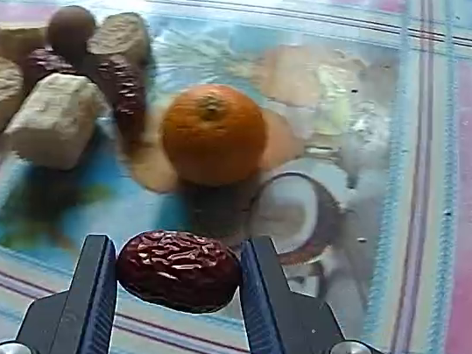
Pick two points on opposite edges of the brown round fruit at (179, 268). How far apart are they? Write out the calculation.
Physical span ≈ 1.7 cm
Opposite edges: (169, 307), (188, 233)
Span in the image = √((188 − 169)² + (307 − 233)²) = 76 px
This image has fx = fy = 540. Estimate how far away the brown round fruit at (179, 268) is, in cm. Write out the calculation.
Depth = focal length × physical span / span in the image = 540 × 1.7 / 76 = 12.1 cm
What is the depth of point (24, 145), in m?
0.180
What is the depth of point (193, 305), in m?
0.115
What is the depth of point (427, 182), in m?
0.164
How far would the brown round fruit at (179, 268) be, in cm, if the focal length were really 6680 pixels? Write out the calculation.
Depth = focal length × physical span / span in the image = 6680 × 1.7 / 76 = 149.4 cm
